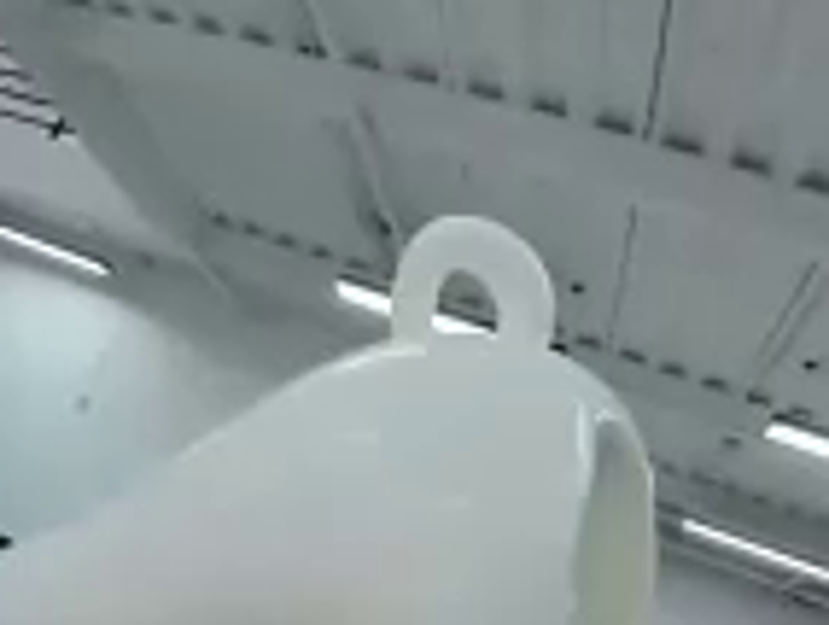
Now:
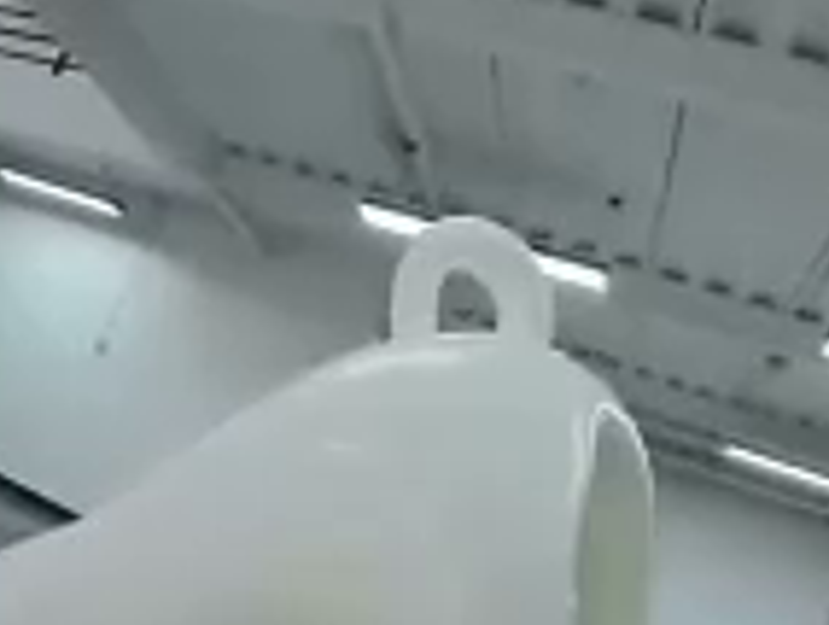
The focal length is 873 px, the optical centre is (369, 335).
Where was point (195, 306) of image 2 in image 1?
[175, 367]
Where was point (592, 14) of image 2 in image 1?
[554, 121]
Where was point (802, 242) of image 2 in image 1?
[749, 332]
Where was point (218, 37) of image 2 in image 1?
[210, 119]
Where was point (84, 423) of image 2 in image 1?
[64, 477]
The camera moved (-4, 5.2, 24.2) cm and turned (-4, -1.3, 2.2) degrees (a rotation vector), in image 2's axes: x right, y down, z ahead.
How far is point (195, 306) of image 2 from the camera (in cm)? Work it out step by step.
Match in image 1: (175, 367)
Lens distortion: small
With the camera's turn undone = (175, 367) rotated by (4, 1.3, -2.2) degrees = (196, 313)
Shift in y = 313 - 306 = 7 px, too small to triangulate
Depth ≈ 568.6 cm
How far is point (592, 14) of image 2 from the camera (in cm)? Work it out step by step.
Match in image 1: (554, 121)
Lens distortion: too large to triangulate
Depth ≈ 271.2 cm
